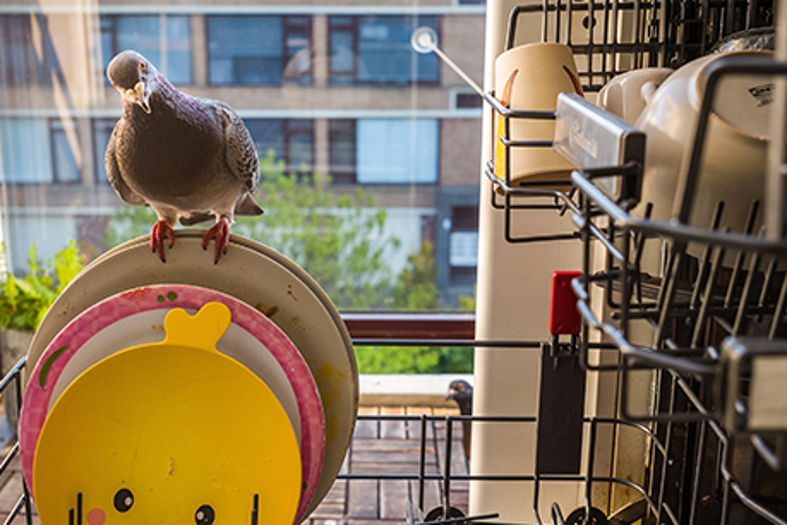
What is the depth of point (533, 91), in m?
0.633
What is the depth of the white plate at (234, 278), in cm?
68.4
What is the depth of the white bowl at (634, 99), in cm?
56.7
